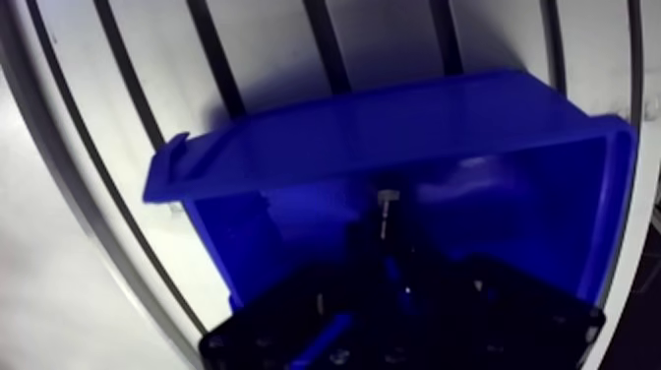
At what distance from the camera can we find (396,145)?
0.102 metres

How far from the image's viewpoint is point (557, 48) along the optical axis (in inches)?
5.47

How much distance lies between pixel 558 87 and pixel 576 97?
0.011 m

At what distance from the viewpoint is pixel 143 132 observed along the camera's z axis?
0.605ft

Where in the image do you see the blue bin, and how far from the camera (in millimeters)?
(325,138), 120 millimeters

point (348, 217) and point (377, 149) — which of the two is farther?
point (348, 217)

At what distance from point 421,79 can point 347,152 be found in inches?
2.77

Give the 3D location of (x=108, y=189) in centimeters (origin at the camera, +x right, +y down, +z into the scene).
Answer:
(-13.0, 0.0, 21.1)

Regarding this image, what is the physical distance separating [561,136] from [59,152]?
0.251 metres

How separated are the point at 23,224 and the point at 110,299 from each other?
9.3 cm

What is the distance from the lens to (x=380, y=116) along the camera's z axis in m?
0.124

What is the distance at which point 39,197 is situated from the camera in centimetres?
20.8

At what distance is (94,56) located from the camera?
0.539 feet

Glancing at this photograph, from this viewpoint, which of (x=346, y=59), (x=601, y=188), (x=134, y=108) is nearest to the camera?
(x=601, y=188)

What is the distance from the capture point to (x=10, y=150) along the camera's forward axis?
190 mm

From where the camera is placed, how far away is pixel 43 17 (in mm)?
154

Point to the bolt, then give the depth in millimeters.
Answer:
(386, 209), 164 millimeters

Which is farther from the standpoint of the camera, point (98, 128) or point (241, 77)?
point (98, 128)

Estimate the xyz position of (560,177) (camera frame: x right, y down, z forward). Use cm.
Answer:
(9.7, -0.4, 12.7)
